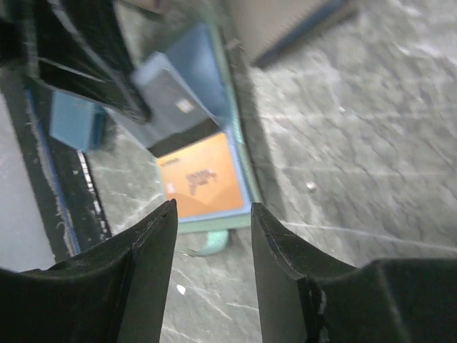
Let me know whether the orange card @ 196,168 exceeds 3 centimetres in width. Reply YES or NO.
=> YES
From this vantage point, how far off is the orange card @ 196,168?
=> 24 centimetres
